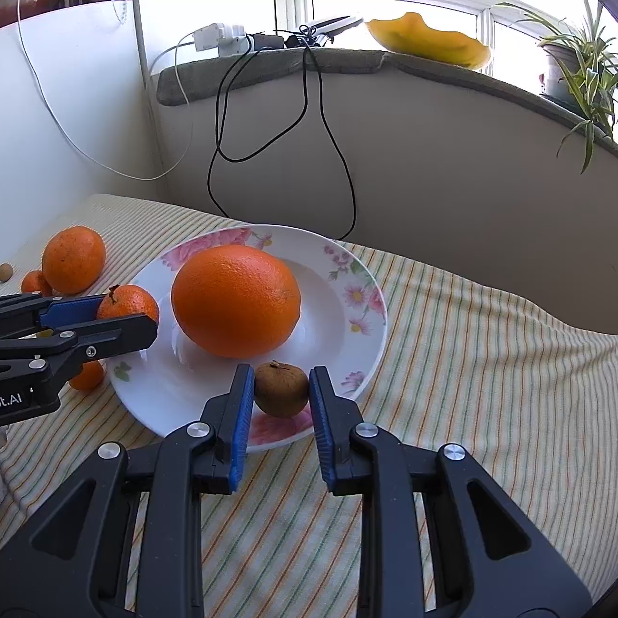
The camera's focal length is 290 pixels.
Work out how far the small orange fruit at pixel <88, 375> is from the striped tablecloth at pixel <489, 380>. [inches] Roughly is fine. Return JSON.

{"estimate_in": 11}

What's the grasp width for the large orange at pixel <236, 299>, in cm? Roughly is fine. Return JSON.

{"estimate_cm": 7}

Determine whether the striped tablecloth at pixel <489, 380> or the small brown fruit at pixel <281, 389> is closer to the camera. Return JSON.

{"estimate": "small brown fruit"}

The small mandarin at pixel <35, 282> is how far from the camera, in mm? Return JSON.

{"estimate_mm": 221}

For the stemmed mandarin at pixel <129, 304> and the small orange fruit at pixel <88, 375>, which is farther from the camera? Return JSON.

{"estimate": "small orange fruit"}

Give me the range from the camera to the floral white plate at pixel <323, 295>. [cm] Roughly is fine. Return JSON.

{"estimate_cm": 20}

